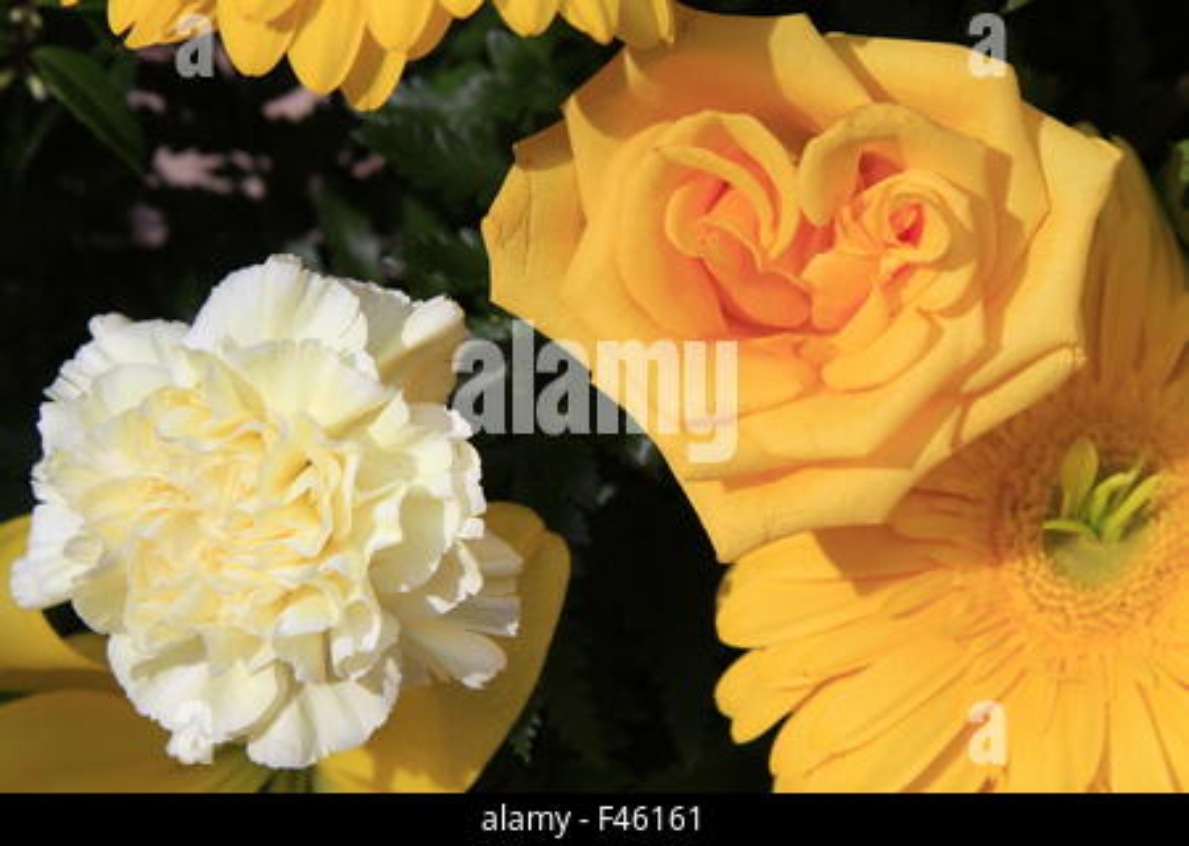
1. I need the width of the white carnation.
Just about 6.6 centimeters.
2. Measure how far the white carnation located at (x=270, y=516) and the gerbera flower center located at (x=1097, y=516) are from each other.
14.0 centimeters
3. So how long's the gerbera flower center?
2.1 centimeters.
4. Looking at the yellow rose, how wide is it?
Maybe 8.1 centimeters.
